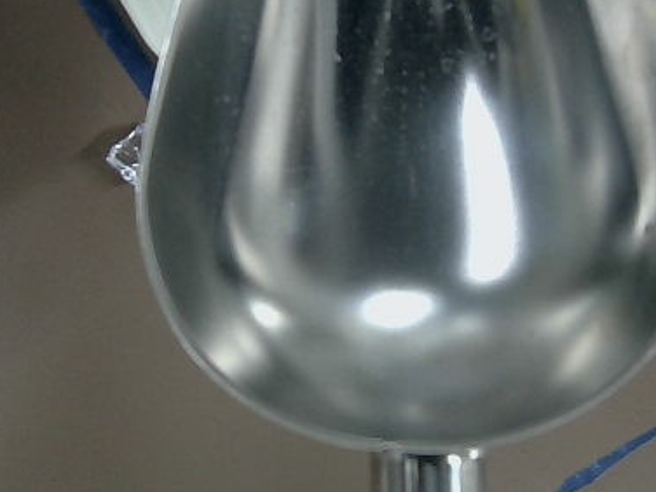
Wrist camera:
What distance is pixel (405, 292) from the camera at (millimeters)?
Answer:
148
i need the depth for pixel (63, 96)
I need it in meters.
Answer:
0.303
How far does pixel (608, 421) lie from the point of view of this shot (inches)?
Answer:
15.4
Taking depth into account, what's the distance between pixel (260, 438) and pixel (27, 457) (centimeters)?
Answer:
10.0
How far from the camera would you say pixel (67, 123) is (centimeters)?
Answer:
30.6
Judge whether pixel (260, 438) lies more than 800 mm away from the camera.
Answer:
No.
